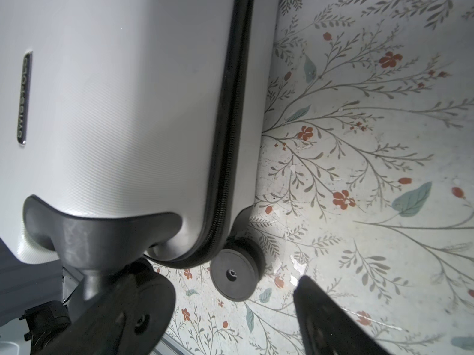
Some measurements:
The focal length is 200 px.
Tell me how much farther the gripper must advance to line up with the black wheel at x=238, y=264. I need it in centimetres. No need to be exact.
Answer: about 9 cm
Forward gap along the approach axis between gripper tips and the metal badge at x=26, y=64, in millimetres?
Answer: about 78 mm
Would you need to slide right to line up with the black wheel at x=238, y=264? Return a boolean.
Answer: true
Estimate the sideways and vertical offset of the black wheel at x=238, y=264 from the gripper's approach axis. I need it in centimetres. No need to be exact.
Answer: right: 3 cm and down: 10 cm
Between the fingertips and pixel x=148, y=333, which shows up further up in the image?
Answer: the fingertips
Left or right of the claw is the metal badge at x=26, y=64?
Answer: left
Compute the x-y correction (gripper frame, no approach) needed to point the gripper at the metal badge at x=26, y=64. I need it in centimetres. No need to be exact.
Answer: left: 11 cm and up: 9 cm
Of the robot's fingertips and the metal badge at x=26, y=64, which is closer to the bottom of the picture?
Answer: the robot's fingertips
